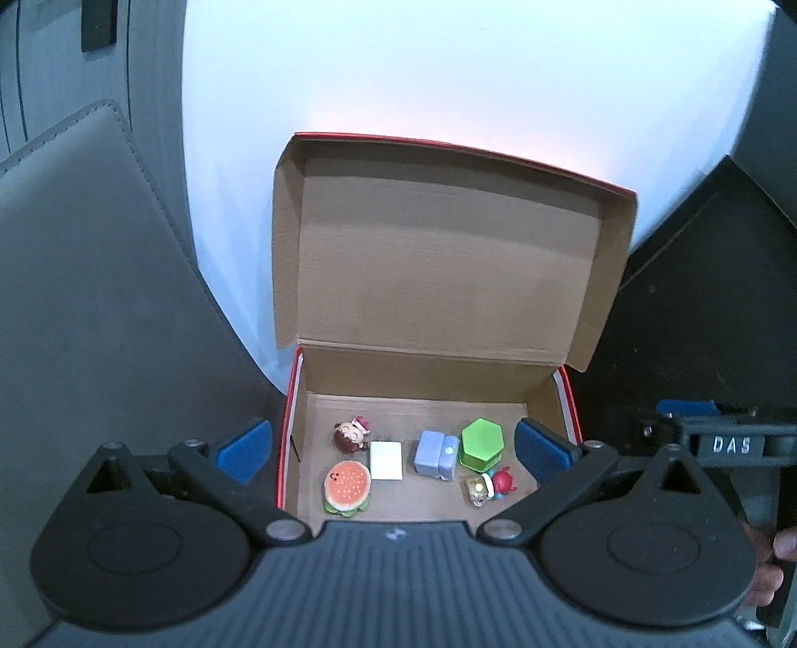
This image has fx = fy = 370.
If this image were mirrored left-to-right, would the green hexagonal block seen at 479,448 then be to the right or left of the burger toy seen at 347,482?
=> left
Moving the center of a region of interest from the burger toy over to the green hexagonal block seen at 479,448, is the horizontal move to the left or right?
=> right
